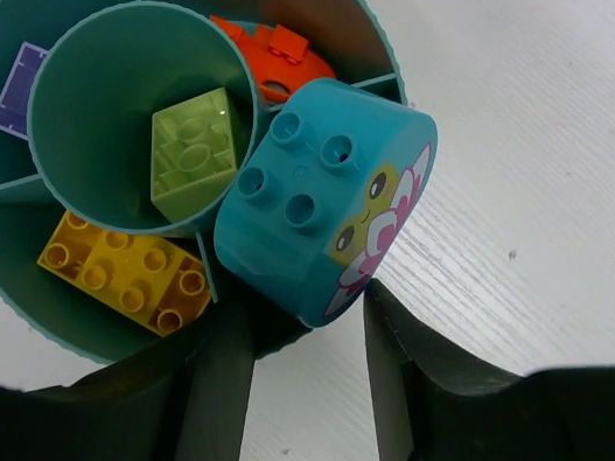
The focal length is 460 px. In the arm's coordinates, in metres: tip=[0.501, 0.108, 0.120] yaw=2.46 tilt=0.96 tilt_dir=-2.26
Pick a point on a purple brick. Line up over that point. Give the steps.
Purple brick: at (20, 88)
Spot straight below the gripper: (310, 290)
Offset right in the picture ≈ -0.099 m
Offset up in the picture ≈ 0.070 m
Picture right, in the arm's axes = (cos(yaw), sin(yaw)) = (cos(2.46), sin(2.46)) = (-0.777, 0.630)
Picture up, in the arm's axes = (-sin(yaw), cos(yaw)) = (-0.630, -0.777)
Move = offset right × picture right + offset up × picture up = -0.099 × (-0.777, 0.630) + 0.070 × (-0.630, -0.777) = (0.033, -0.117) m
Target = tip + move = (0.501, 0.108) + (0.033, -0.117) = (0.534, -0.009) m
Length of the move = √(0.033² + (-0.117)²) = 0.122 m
Lined up already (within 0.02 m)? 0.122 ≥ 0.02, so no
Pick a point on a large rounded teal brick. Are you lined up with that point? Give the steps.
Large rounded teal brick: at (325, 197)
Spot straight below the gripper: (310, 290)
Offset right in the picture ≈ 0.005 m
Offset up in the picture ≈ 0.024 m
Picture right, in the arm's axes = (cos(yaw), sin(yaw)) = (cos(2.46), sin(2.46)) = (-0.777, 0.630)
Picture up, in the arm's axes = (-sin(yaw), cos(yaw)) = (-0.630, -0.777)
Move = offset right × picture right + offset up × picture up = 0.005 × (-0.777, 0.630) + 0.024 × (-0.630, -0.777) = (-0.019, -0.015) m
Target = tip + move = (0.501, 0.108) + (-0.019, -0.015) = (0.482, 0.093) m
Length of the move = √((-0.019)² + (-0.015)²) = 0.024 m
Lined up (within 0.02 m)? 0.024 ≥ 0.02, so no
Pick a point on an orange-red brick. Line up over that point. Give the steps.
Orange-red brick: at (279, 58)
Spot straight below the gripper: (310, 290)
Offset right in the picture ≈ -0.012 m
Offset up in the picture ≈ 0.092 m
Picture right, in the arm's axes = (cos(yaw), sin(yaw)) = (cos(2.46), sin(2.46)) = (-0.777, 0.630)
Picture up, in the arm's axes = (-sin(yaw), cos(yaw)) = (-0.630, -0.777)
Move = offset right × picture right + offset up × picture up = -0.012 × (-0.777, 0.630) + 0.092 × (-0.630, -0.777) = (-0.049, -0.079) m
Target = tip + move = (0.501, 0.108) + (-0.049, -0.079) = (0.452, 0.029) m
Length of the move = √((-0.049)² + (-0.079)²) = 0.093 m
Lined up already (within 0.02 m)? 0.093 ≥ 0.02, so no
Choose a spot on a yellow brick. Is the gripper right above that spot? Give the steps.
Yellow brick: at (127, 273)
Spot straight below the gripper: (310, 290)
Offset right in the picture ≈ -0.064 m
Offset up in the picture ≈ 0.006 m
Picture right, in the arm's axes = (cos(yaw), sin(yaw)) = (cos(2.46), sin(2.46)) = (-0.777, 0.630)
Picture up, in the arm's axes = (-sin(yaw), cos(yaw)) = (-0.630, -0.777)
Move = offset right × picture right + offset up × picture up = -0.064 × (-0.777, 0.630) + 0.006 × (-0.630, -0.777) = (0.046, -0.045) m
Target = tip + move = (0.501, 0.108) + (0.046, -0.045) = (0.547, 0.063) m
Length of the move = √(0.046² + (-0.045)²) = 0.064 m
Lined up (within 0.02 m)? 0.064 ≥ 0.02, so no
